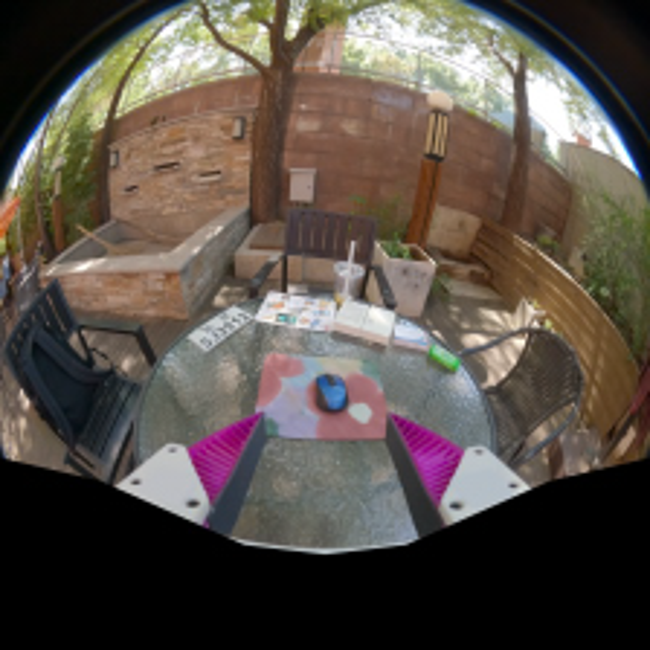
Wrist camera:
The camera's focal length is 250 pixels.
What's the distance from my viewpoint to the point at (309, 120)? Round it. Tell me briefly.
2.4m.
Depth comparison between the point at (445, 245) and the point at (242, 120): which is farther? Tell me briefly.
The point at (445, 245), by depth.
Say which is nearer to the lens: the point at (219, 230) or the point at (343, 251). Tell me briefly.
The point at (343, 251).
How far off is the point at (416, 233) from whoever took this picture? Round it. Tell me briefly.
That's 2.2m.
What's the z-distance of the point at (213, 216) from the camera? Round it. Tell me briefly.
About 2.9m from the camera.
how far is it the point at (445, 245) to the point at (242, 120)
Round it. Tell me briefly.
Estimated: 3.2m.
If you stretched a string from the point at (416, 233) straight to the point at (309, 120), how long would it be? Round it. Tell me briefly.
It's about 2.0m.
